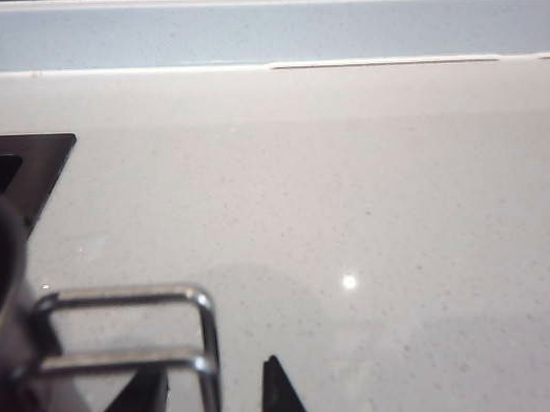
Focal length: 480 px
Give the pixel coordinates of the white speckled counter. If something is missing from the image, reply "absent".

(361, 223)

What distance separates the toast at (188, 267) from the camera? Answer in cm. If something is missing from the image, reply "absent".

absent

